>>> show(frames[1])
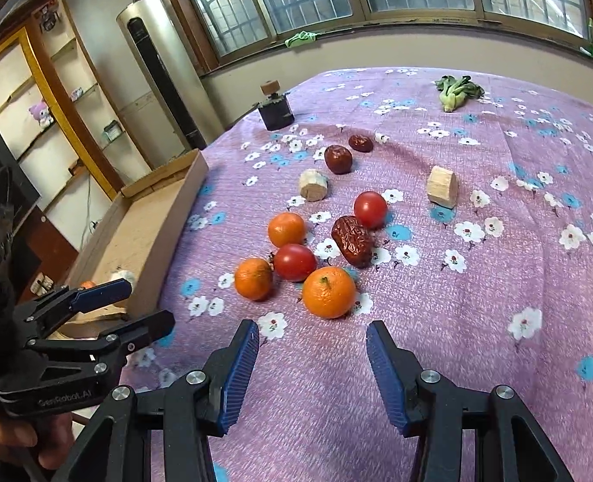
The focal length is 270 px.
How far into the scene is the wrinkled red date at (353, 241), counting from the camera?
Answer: 20 cm.
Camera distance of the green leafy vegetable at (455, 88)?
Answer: 35 cm.
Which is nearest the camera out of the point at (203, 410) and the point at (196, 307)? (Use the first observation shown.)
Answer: The point at (203, 410).
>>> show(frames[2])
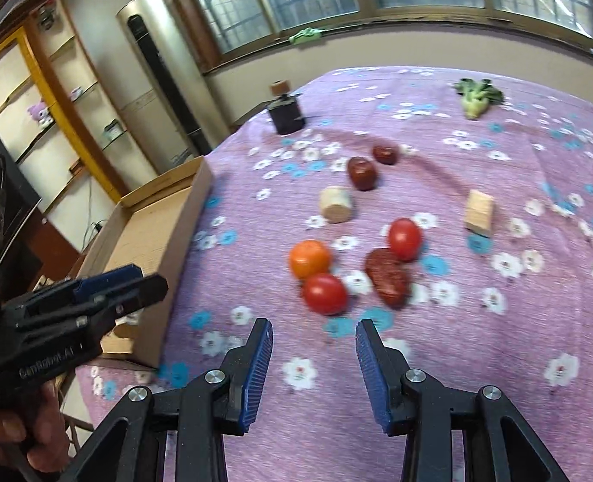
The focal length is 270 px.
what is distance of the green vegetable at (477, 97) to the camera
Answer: 30 cm.
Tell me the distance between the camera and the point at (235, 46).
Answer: 169 cm.
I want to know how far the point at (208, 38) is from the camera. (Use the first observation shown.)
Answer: 163 cm.
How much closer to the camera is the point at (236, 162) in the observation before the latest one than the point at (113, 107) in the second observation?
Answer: 102 cm.
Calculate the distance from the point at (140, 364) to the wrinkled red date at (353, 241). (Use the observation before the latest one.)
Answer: 22 cm.
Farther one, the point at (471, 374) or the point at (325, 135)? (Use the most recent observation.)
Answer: The point at (325, 135).
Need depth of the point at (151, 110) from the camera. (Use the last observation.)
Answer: 175 cm.
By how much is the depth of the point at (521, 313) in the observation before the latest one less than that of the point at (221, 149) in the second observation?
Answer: 35 cm.
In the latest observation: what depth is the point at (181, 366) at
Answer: 20 cm.
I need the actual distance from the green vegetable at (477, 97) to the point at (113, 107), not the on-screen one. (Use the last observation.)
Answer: 213 cm.
